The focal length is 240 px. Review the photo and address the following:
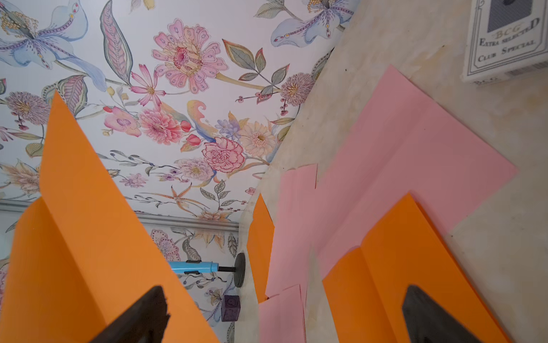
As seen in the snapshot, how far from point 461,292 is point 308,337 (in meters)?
0.300

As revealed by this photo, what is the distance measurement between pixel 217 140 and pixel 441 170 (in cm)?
57.9

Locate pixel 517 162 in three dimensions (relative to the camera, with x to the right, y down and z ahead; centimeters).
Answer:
(19.1, -0.7, 18.1)

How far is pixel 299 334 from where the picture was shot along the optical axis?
44.8 cm

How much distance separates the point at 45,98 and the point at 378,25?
73.2 cm

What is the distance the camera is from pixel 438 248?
221mm

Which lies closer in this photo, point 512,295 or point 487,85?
point 512,295

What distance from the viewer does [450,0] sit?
0.852ft

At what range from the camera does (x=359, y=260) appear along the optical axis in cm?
32.1

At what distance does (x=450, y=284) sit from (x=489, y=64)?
181mm

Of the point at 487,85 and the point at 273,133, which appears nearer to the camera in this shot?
the point at 487,85

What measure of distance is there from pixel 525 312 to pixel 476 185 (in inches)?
3.58

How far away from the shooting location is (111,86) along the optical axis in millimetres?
561

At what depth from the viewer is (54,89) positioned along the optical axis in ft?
1.844

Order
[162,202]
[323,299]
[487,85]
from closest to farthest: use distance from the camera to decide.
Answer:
[487,85] → [323,299] → [162,202]

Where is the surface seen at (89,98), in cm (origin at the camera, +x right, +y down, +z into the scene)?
(-43.4, -16.0, 58.4)

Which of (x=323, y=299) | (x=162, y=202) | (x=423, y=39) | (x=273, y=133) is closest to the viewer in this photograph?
(x=423, y=39)

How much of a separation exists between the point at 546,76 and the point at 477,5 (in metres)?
0.088

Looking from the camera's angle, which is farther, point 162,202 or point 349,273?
point 162,202

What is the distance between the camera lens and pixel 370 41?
1.282 feet

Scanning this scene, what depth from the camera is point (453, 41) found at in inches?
9.81

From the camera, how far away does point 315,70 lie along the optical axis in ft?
1.790

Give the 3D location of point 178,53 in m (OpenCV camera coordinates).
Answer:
(-0.198, -0.231, 0.508)
